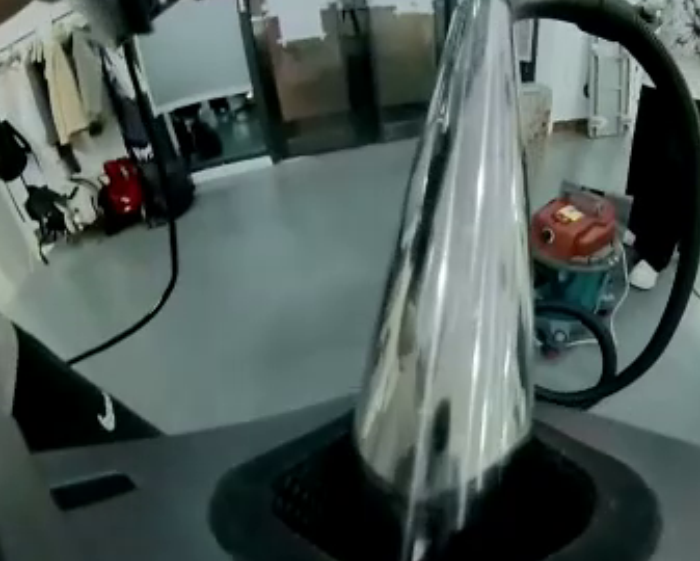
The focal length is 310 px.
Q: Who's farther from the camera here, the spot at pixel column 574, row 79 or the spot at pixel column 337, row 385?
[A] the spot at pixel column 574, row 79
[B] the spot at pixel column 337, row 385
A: A
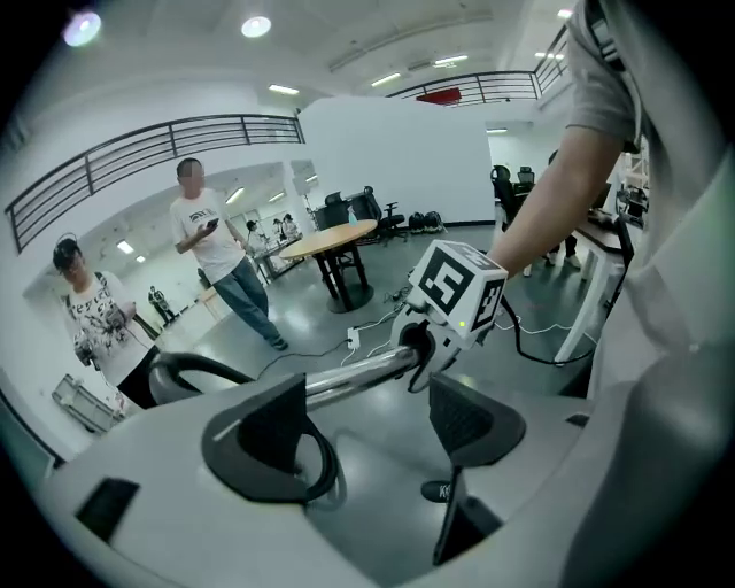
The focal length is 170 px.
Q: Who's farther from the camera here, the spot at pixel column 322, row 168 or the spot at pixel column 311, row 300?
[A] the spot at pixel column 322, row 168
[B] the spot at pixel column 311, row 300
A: A
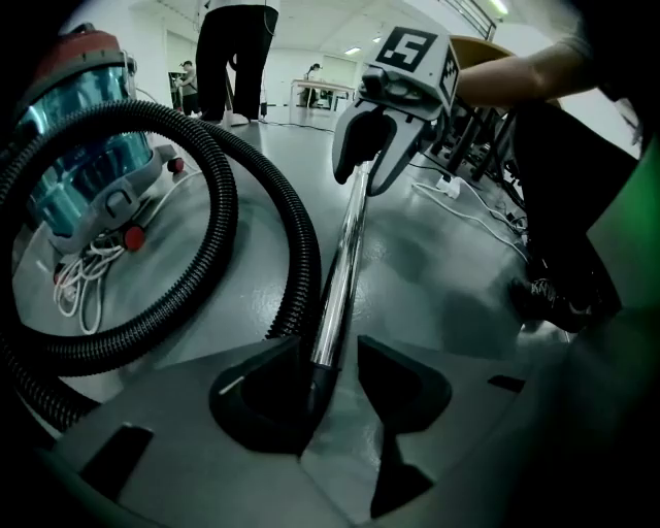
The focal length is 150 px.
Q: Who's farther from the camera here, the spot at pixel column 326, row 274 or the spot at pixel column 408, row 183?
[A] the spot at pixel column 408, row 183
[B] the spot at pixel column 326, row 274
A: A
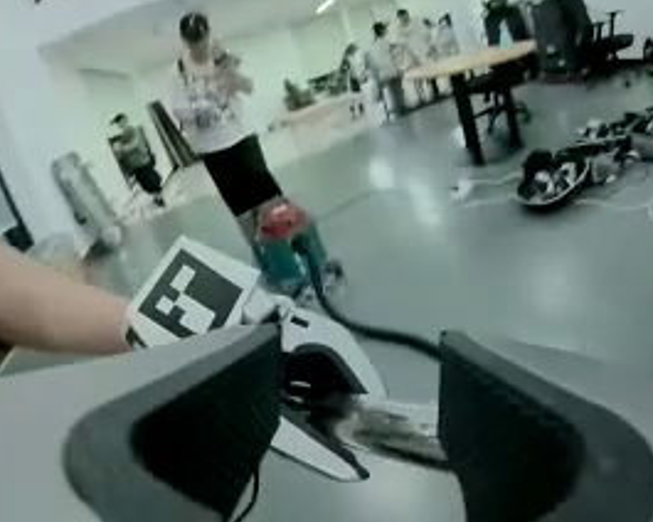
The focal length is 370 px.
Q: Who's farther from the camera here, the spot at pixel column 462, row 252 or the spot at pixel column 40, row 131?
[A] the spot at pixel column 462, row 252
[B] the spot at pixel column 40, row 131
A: B
